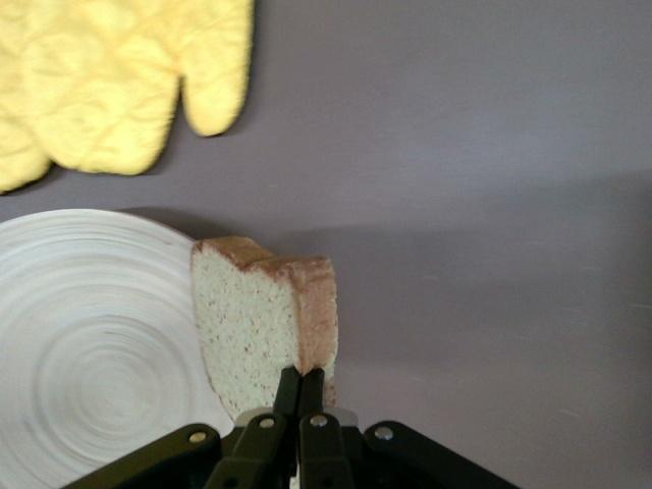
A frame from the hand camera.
(1) How far into the scene is the slice, counting from the camera? I need it in centimeters.
Solution: around 16 centimeters
